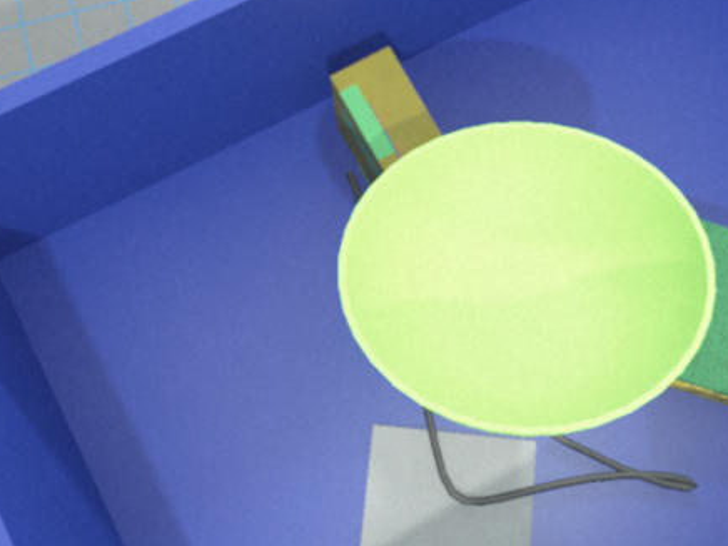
Prompt: quick q: the bowl @ (526,279) under 10 inches from the cam? (Y/N)
Response: N

Prompt: At what distance from the camera does pixel (303,279) appear? Report lengths in inches.
Response: 23.2

Prompt: Report the depth value at the tile @ (443,531). Report lengths in inches.
Response: 21.9

Prompt: what depth is pixel (344,356) at
Report lengths in inches.
Response: 22.8

Prompt: how far behind pixel (80,538), depth-wise, is pixel (682,398)? Report lengths in inches.
Response: 3.6

Prompt: At what distance from the camera does pixel (199,353) appear? Report lengths in inches.
Response: 22.8

